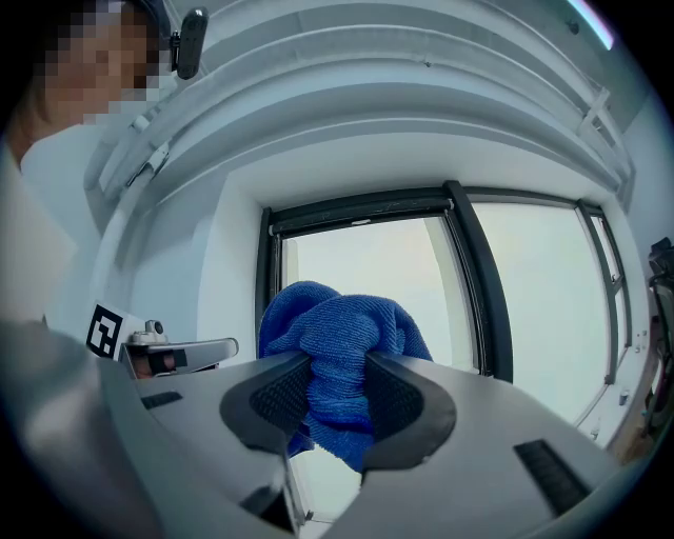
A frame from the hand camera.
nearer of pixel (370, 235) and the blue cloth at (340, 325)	the blue cloth at (340, 325)
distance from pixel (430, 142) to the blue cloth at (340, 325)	68.6 cm
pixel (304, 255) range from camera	75.0 cm
